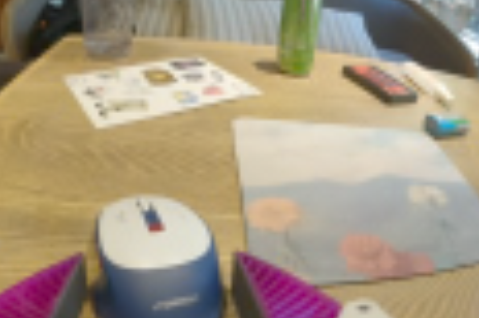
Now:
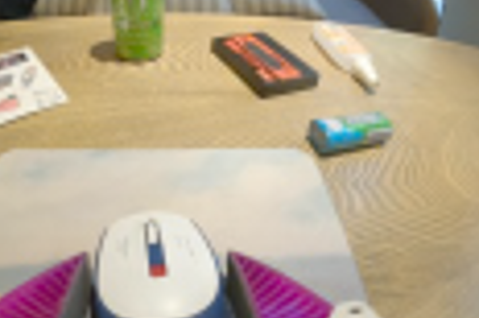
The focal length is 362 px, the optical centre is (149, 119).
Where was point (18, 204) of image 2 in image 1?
[269, 149]
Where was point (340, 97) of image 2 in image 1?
[432, 109]
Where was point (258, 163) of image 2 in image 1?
[403, 137]
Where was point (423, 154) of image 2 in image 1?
out of view
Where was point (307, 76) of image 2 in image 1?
[411, 94]
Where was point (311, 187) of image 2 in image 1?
[436, 152]
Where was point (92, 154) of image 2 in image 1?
[303, 125]
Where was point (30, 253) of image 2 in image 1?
[297, 177]
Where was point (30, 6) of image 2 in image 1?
hidden
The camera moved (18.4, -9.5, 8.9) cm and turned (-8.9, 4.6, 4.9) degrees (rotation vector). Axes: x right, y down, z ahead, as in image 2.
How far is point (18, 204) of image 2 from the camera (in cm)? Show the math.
In image 1: (269, 149)
Lens distortion: too large to triangulate
Depth: about 25.1 cm
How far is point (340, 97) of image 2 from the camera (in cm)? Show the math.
In image 1: (432, 109)
Lens distortion: too large to triangulate
Depth: about 36.2 cm
